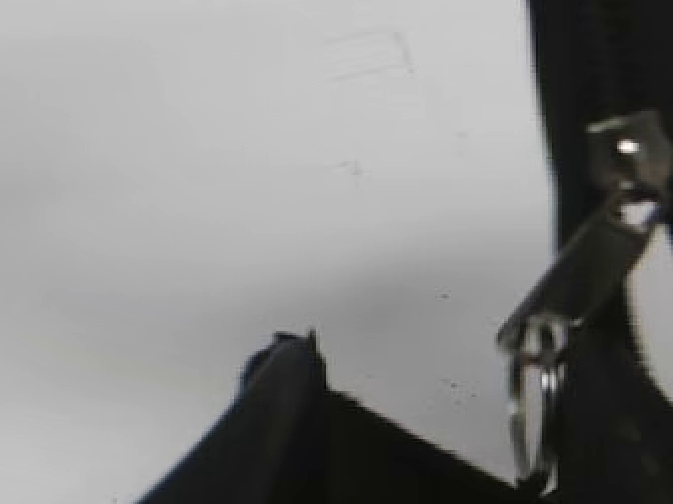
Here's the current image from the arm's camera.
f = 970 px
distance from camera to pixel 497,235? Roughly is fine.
14 inches
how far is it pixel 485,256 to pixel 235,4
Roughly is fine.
8 inches
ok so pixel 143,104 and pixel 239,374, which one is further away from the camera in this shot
Pixel 143,104
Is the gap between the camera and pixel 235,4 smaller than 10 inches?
No
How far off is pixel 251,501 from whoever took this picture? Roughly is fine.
3 inches
